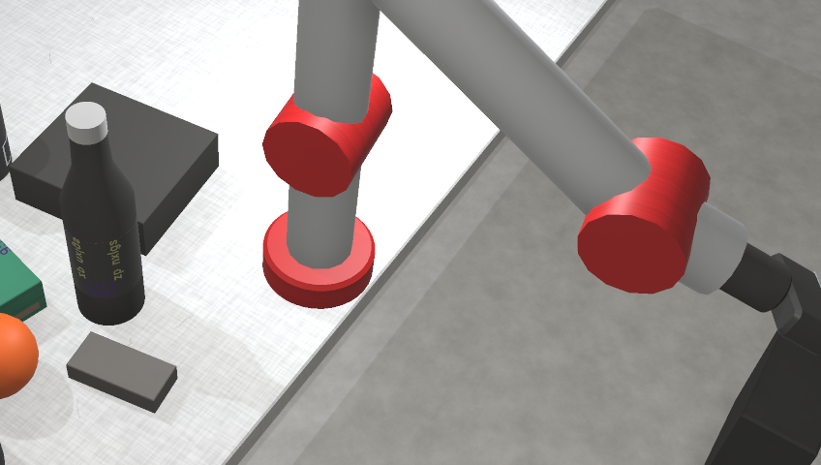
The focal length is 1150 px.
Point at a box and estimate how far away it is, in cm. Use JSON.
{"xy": [140, 151], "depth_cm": 110.9}
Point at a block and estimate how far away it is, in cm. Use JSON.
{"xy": [122, 372], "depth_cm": 97.9}
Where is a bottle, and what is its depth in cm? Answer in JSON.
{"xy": [100, 223], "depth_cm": 92.9}
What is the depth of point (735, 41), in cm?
290.6
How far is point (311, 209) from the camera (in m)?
0.997
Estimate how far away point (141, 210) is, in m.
1.062
